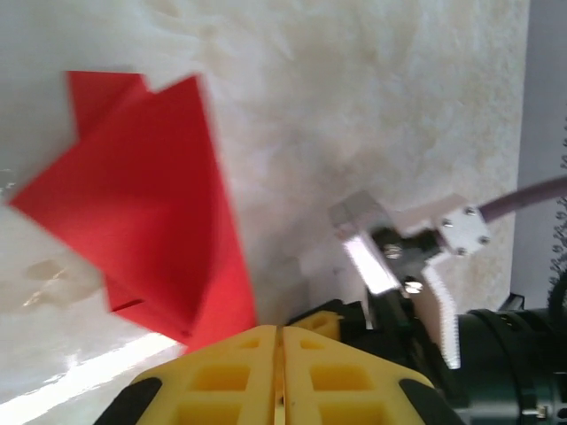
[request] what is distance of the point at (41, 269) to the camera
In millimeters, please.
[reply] 127 millimeters
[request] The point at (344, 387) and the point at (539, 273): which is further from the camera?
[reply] the point at (539, 273)
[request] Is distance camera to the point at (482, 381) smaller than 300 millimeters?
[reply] yep
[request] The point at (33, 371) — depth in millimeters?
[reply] 129 millimeters
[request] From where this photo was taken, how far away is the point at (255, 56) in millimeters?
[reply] 178 millimeters
